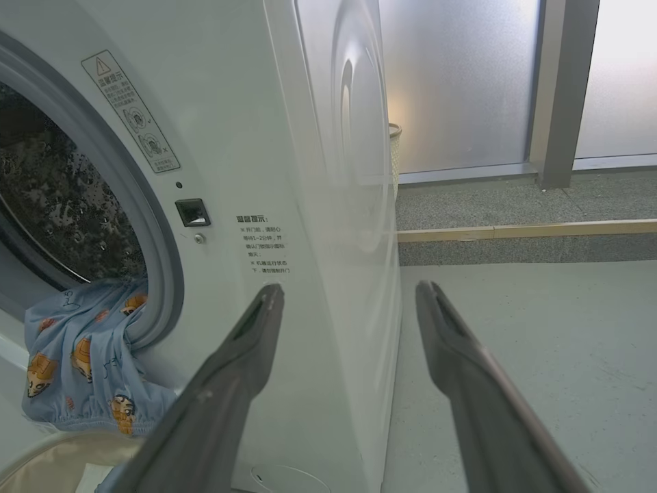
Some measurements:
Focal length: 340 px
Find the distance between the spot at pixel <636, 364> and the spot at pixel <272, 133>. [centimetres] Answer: approx. 79.4 centimetres
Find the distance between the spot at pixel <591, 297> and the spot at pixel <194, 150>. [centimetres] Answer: approx. 91.4 centimetres
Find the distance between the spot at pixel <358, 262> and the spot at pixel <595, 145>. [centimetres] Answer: approx. 107.7 centimetres
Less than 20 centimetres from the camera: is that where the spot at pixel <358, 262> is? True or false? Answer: false
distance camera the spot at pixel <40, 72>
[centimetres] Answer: approx. 23.1 centimetres
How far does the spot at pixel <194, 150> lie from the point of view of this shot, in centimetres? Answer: approx. 21.6 centimetres
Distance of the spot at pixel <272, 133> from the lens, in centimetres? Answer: approx. 19.8 centimetres
